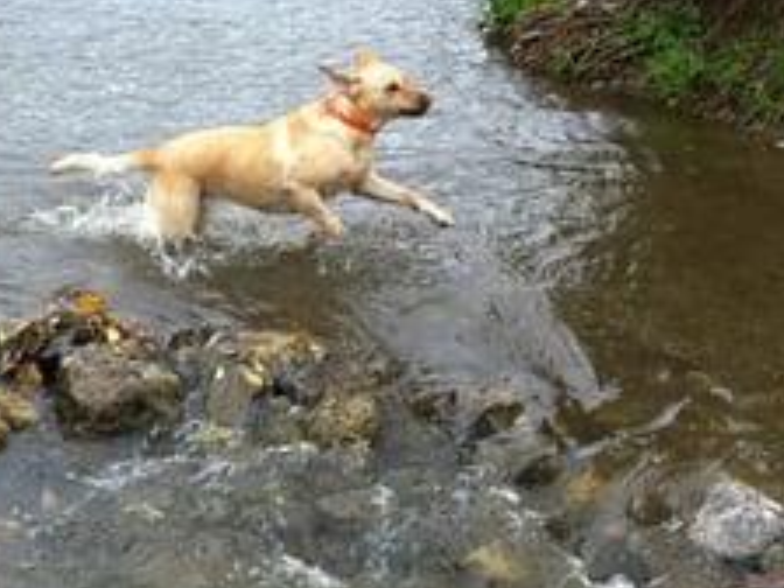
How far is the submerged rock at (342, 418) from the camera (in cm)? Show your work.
Opposite edges: (305, 419), (380, 419)
Actual size: about 35.4 cm
Apparent size = 380 - 305 = 75 px
Focal length: about 1560 px
Depth = focal length * actual size / apparent size = 1560 * 35.4 / 75 = 736.3 cm
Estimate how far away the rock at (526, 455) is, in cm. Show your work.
Opposite edges: (480, 454), (562, 454)
Actual size: about 37.9 cm
Apparent size = 562 - 480 = 82 px
Depth = focal length * actual size / apparent size = 1560 * 37.9 / 82 = 721.0 cm
